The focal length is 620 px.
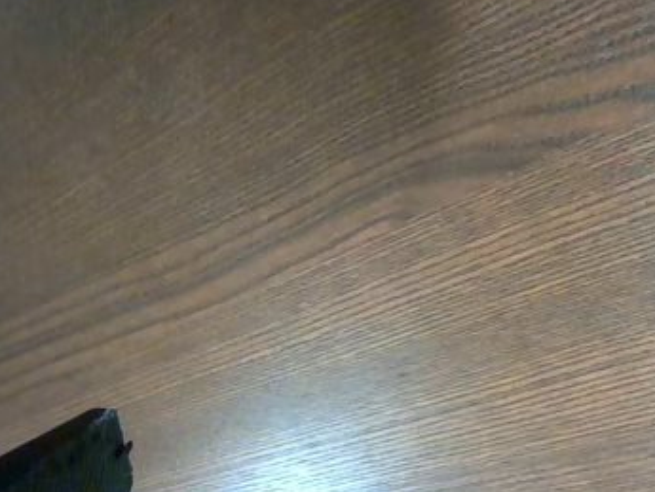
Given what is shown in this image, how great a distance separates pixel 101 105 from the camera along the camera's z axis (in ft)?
0.85

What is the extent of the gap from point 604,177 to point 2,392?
1.037 ft

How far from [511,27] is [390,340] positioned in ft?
0.39

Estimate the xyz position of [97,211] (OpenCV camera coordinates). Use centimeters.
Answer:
(-9.6, -1.5, 27.8)

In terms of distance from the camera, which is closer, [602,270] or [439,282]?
[602,270]

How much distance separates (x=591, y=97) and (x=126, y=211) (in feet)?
0.63

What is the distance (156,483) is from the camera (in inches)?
12.43

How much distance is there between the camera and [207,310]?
0.876ft

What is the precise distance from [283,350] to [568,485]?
120 millimetres

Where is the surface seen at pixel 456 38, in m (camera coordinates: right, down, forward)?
(0.041, -0.065, 0.187)

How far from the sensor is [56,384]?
0.33 m

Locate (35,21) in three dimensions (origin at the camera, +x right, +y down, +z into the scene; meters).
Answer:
(-0.117, -0.091, 0.262)

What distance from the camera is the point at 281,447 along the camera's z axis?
0.27m

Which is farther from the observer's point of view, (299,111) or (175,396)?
(175,396)

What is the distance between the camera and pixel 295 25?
8.31 inches

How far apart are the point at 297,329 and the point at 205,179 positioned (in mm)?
69

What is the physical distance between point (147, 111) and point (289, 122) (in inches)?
2.48

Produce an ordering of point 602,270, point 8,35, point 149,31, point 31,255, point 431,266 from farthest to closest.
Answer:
point 31,255 → point 8,35 → point 149,31 → point 431,266 → point 602,270

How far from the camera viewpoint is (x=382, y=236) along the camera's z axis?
0.723 ft

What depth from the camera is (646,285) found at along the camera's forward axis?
0.18 metres

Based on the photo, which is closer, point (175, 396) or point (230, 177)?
point (230, 177)

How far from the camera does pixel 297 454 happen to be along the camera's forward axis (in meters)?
0.27

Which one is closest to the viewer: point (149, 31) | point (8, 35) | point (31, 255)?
point (149, 31)
